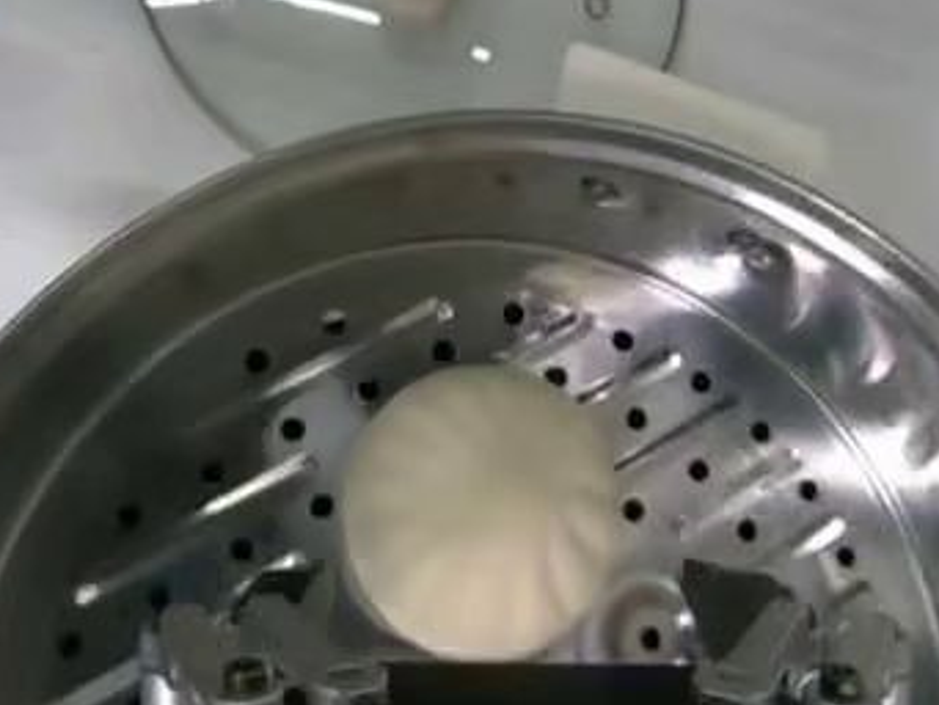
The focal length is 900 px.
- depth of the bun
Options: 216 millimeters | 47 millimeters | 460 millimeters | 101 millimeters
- 216 millimeters
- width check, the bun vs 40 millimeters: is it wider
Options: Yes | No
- Yes
